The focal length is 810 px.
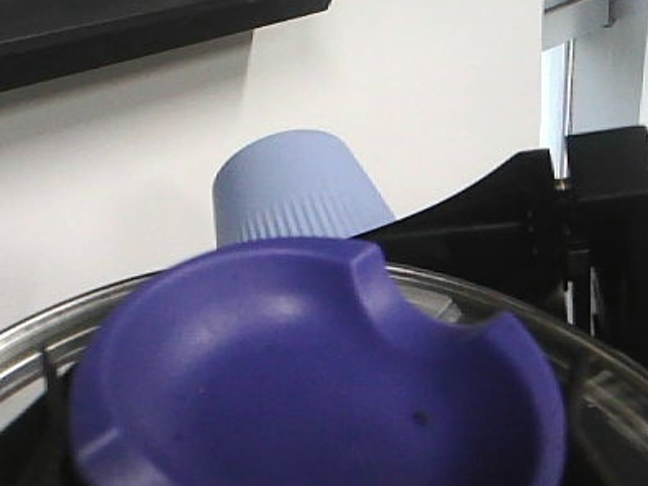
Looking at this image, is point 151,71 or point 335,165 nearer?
point 335,165

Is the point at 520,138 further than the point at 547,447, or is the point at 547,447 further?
the point at 520,138

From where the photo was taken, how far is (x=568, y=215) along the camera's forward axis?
0.719 ft

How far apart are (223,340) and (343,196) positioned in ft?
0.509

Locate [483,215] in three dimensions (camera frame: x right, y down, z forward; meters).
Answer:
(0.048, -0.008, 0.243)

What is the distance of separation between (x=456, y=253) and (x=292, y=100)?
34.2 centimetres

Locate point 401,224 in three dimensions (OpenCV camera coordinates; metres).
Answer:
(0.024, -0.006, 0.253)

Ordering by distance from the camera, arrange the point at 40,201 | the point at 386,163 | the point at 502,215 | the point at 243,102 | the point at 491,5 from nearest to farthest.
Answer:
1. the point at 502,215
2. the point at 40,201
3. the point at 243,102
4. the point at 386,163
5. the point at 491,5

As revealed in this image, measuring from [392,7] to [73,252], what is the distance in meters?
0.314

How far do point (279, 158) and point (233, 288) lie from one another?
16.1 centimetres

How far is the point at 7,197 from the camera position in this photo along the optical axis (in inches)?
16.62

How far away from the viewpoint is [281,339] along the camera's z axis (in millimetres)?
123

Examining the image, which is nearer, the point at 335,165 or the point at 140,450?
the point at 140,450

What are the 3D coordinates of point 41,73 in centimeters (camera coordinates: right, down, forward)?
(-12.7, -7.6, 35.8)

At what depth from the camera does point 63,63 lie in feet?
1.190

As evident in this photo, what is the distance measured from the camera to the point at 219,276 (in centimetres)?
12.6

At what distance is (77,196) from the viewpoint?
1.487 ft

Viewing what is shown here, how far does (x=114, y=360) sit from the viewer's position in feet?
0.360

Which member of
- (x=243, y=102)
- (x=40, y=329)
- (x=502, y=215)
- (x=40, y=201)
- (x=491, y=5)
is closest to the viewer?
(x=40, y=329)

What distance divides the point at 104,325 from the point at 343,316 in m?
0.035

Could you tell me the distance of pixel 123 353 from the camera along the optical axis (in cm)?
11.2

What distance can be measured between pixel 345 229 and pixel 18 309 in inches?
10.17

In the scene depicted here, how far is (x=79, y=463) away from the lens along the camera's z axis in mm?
96
